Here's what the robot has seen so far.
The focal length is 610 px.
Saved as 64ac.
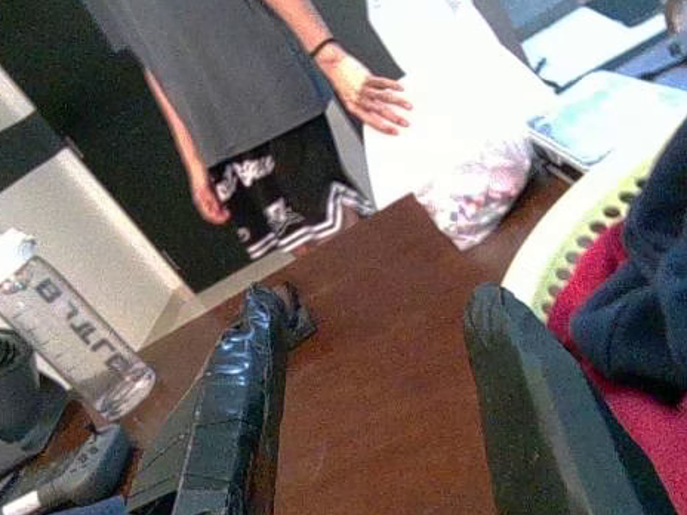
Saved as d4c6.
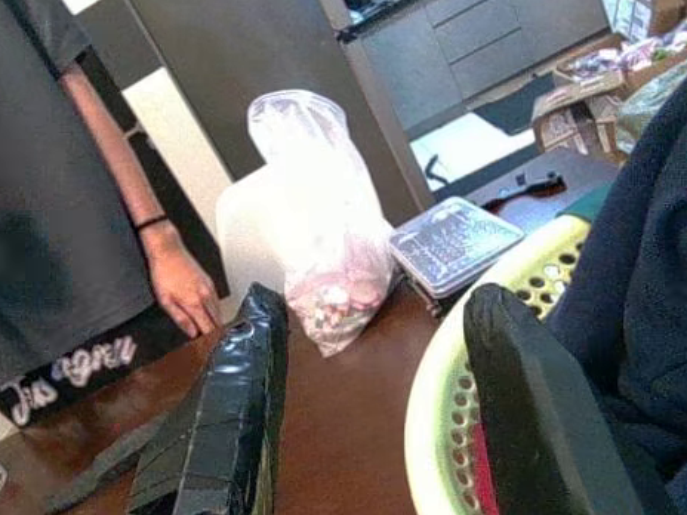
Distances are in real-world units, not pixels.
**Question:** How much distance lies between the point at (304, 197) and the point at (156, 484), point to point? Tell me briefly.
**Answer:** 0.52 metres

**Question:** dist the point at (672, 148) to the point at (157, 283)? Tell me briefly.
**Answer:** ~0.66 metres

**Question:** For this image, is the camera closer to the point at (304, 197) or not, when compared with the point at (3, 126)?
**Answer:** Yes.

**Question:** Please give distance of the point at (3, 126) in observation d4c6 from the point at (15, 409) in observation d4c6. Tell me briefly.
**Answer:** About 0.35 metres apart.

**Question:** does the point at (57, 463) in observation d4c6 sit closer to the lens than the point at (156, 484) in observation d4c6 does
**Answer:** No.

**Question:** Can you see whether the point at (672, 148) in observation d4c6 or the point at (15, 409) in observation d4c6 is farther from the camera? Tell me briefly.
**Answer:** Looks like the point at (15, 409) in observation d4c6.

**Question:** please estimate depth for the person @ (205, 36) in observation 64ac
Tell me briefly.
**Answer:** Depth: 1.07 metres.

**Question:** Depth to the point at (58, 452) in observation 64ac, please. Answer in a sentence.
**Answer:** I'd estimate 0.68 metres.

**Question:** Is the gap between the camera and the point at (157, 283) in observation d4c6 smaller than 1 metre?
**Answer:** Yes.

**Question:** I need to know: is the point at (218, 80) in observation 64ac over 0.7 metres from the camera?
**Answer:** Yes.

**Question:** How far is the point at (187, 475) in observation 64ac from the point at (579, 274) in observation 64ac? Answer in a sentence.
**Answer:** It comes to 0.24 metres.

